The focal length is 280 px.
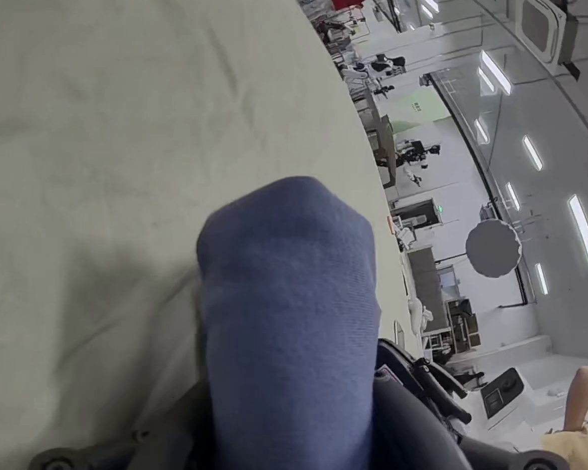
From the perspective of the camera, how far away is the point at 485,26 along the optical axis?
15.956 feet

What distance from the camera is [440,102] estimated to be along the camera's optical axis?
5001 millimetres

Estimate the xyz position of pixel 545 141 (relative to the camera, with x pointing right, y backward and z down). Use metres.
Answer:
(6.505, -5.172, -2.468)

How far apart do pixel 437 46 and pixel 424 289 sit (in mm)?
6332

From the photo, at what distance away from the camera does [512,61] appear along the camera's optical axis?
18.235ft

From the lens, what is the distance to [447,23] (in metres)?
5.31

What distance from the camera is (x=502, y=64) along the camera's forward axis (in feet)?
19.89

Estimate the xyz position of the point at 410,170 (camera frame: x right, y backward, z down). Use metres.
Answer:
(2.038, -4.641, -1.149)

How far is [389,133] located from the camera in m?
2.79

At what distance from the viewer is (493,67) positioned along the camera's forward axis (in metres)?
4.11

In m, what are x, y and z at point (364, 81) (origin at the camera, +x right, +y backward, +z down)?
(1.346, -4.869, -2.978)

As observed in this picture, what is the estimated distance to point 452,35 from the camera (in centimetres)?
530.3

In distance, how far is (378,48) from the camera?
6.07 metres
